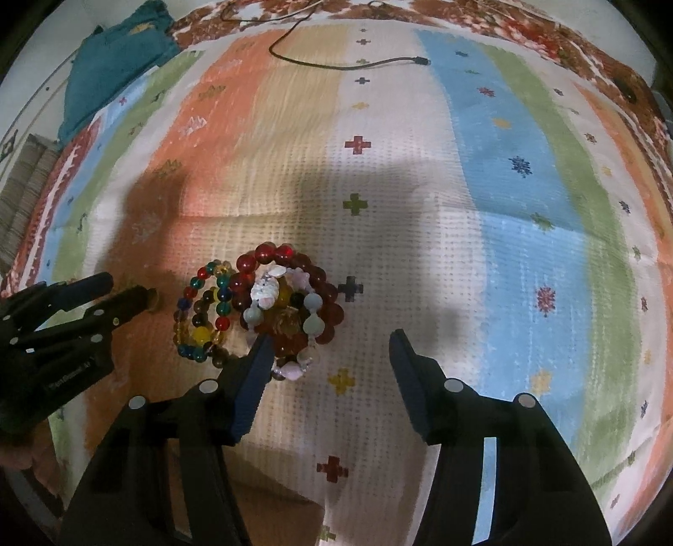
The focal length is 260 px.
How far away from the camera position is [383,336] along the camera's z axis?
143 mm

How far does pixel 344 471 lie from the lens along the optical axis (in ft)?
0.40

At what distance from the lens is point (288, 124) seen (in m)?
0.20

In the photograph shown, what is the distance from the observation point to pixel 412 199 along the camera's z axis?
163mm

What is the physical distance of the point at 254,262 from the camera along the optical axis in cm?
16.3

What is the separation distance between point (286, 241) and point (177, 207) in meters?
0.11

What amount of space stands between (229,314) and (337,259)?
0.08 meters

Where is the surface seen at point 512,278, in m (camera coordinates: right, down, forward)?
(0.116, 0.002, 0.140)

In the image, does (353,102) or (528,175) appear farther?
(353,102)

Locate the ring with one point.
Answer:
[156, 300]

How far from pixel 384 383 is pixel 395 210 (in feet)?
0.35

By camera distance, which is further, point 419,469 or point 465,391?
point 419,469

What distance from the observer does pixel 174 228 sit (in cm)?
18.2

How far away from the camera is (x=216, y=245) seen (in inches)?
6.82

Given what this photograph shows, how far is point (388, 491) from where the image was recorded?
0.11 m

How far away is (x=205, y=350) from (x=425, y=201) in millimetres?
174

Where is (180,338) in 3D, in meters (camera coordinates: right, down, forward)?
(-0.108, 0.044, 0.154)

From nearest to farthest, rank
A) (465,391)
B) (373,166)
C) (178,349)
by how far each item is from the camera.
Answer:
(465,391)
(178,349)
(373,166)
